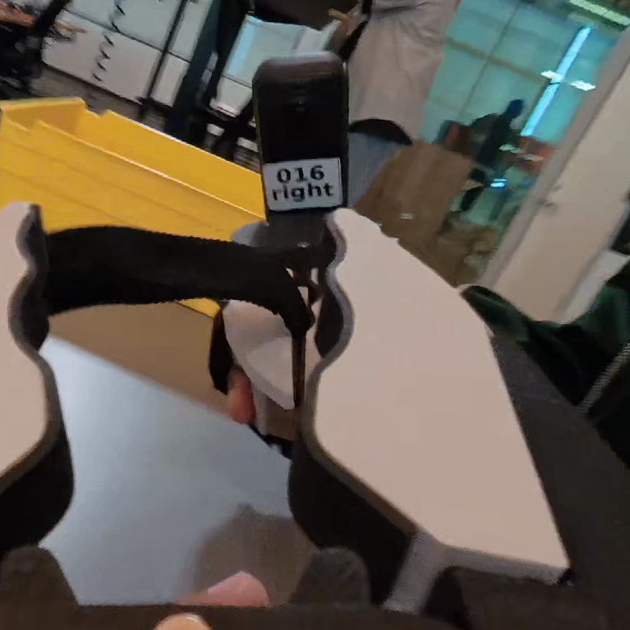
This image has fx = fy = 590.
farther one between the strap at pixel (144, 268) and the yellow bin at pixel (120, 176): the yellow bin
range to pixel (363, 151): 2213 millimetres
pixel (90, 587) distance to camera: 230 millimetres
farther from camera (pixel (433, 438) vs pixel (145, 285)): pixel (145, 285)
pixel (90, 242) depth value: 127 millimetres
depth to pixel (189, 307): 507 millimetres
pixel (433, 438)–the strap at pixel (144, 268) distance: 83 millimetres
